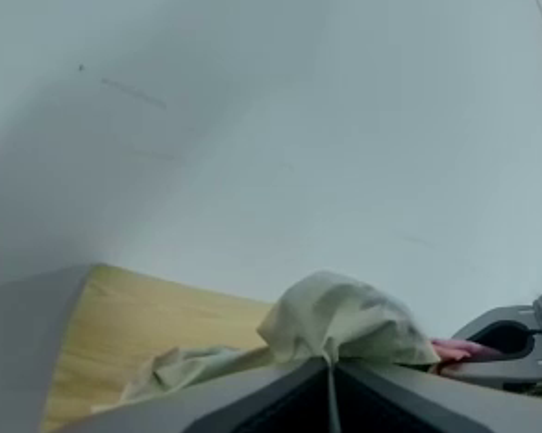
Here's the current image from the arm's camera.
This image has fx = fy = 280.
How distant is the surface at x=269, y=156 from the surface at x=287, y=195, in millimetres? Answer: It comes to 77 millimetres.
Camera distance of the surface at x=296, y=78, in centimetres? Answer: The camera is 45.1 centimetres from the surface at x=296, y=78.
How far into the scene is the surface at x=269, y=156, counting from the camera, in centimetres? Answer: It's about 46.8 centimetres away.
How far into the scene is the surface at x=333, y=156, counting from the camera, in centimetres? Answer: Somewhere near 51.1 centimetres.
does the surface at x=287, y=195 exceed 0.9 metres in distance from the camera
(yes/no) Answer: no
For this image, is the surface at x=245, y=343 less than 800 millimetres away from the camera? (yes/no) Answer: yes
